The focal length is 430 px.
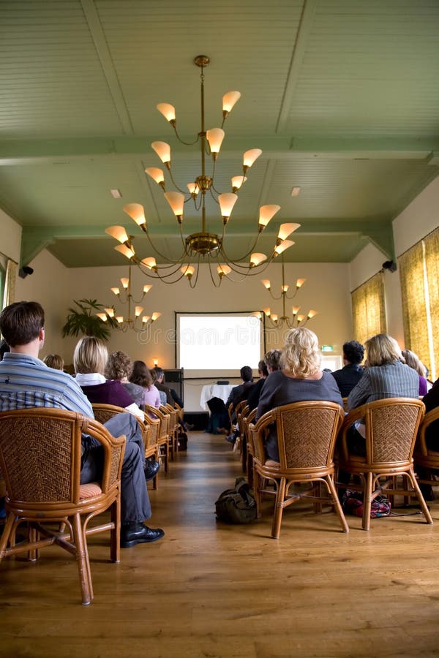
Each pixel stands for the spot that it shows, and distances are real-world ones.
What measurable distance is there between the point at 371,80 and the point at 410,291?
151 inches

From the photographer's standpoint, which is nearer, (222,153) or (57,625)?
(57,625)

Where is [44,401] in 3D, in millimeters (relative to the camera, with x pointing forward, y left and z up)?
(1689, 693, -289)

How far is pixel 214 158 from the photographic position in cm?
371

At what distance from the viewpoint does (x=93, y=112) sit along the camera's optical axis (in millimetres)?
4926

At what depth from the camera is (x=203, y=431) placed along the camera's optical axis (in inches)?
361

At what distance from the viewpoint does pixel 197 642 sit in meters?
1.33

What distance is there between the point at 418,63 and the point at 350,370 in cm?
319

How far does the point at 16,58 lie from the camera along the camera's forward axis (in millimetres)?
4066

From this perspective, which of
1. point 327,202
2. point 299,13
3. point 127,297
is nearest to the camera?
point 299,13

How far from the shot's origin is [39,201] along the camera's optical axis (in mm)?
7328

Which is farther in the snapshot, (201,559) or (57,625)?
(201,559)

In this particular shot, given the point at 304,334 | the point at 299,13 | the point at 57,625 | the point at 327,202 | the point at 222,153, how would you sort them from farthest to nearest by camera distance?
the point at 327,202
the point at 222,153
the point at 299,13
the point at 304,334
the point at 57,625

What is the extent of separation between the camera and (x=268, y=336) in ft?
36.1

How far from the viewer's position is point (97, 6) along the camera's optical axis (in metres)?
3.59

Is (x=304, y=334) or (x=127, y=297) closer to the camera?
(x=304, y=334)

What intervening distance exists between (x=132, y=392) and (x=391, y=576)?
209 cm

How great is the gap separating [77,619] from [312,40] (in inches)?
182

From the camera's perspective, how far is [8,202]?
288 inches

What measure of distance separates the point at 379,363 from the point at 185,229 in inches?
252

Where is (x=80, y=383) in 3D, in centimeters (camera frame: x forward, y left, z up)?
(243, 79, -31)

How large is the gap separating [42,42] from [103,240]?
5.74 meters

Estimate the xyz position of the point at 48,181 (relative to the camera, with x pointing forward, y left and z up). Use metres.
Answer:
(6.67, 2.68, 2.31)
